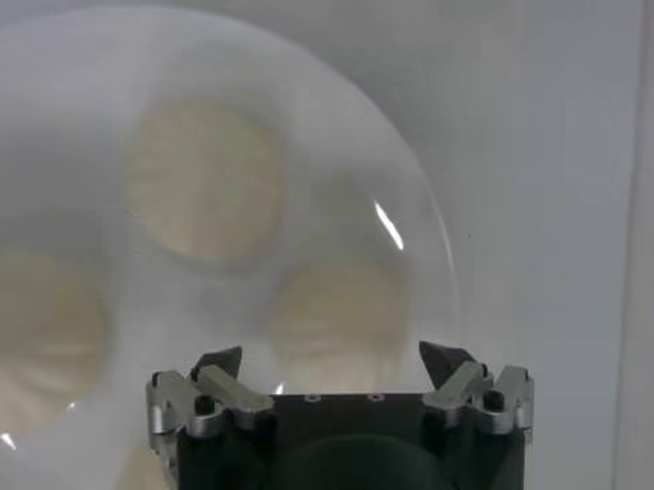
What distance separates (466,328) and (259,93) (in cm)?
19.4

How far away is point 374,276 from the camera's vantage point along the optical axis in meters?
0.26

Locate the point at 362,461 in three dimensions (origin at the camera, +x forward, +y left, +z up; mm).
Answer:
(128, -11, -63)

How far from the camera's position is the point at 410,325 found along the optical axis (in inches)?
10.64

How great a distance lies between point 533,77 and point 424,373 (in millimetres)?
215

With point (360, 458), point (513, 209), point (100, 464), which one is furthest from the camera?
point (513, 209)

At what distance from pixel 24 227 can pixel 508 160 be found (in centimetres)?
28.8

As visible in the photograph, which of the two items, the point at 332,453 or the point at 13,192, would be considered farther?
the point at 13,192

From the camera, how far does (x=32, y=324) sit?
8.08 inches

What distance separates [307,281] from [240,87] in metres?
0.11

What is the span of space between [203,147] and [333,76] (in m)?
0.08

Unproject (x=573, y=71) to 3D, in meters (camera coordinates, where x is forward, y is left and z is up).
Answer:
(0.319, -0.176, 0.124)

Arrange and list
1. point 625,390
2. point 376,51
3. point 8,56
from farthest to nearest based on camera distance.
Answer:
point 625,390, point 376,51, point 8,56

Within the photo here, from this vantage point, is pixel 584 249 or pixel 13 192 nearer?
pixel 13 192

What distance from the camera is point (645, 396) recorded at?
338 mm

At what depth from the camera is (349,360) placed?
26.0cm

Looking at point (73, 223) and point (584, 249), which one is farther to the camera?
point (584, 249)

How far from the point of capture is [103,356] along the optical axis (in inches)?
8.53

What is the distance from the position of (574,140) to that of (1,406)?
385 mm

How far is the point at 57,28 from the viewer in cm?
19.2

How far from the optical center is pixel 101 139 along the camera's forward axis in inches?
8.39

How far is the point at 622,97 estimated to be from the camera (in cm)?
33.4

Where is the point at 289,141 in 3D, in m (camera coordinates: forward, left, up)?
(0.242, 0.021, 0.057)
